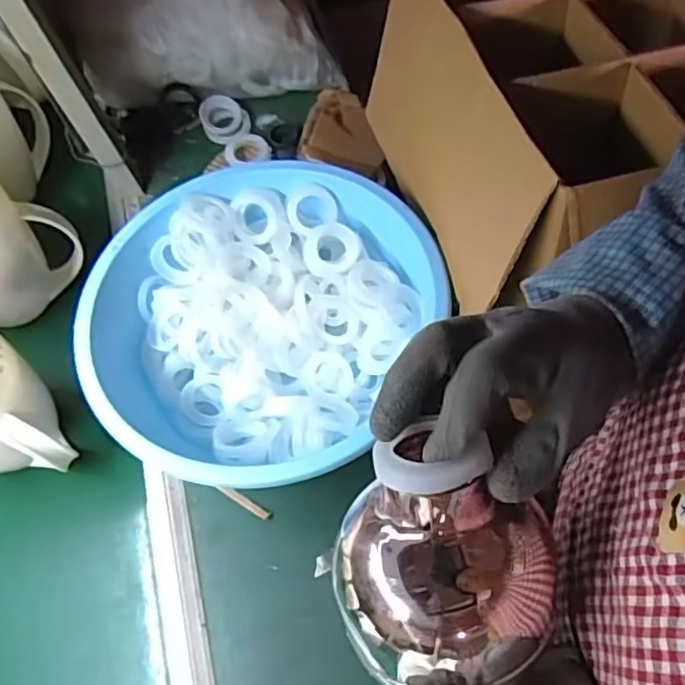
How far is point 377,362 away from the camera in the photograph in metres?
0.69

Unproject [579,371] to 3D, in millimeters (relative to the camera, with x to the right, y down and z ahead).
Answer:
(117, 15, 289)

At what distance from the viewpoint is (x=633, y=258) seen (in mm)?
329

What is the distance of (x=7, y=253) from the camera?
753 mm

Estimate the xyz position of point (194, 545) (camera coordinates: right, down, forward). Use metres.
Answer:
(-0.154, 0.222, 0.673)

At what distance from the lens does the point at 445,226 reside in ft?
2.41

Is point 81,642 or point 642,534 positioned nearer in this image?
point 642,534

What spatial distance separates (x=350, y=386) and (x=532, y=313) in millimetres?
419

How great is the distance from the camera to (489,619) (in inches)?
11.75

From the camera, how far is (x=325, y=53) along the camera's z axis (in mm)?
983

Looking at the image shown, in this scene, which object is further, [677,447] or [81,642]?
[81,642]

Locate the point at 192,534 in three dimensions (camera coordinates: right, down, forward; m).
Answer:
(-0.158, 0.212, 0.679)

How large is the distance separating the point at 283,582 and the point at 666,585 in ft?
1.48

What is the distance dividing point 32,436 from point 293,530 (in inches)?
10.89

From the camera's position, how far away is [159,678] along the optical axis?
616 millimetres

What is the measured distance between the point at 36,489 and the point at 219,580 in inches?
9.67

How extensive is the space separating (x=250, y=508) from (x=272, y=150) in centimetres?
51.9

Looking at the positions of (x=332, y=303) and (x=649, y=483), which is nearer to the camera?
(x=649, y=483)

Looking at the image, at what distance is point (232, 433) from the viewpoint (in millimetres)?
699

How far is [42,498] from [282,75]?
67.7cm

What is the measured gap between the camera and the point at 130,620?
65.4 cm
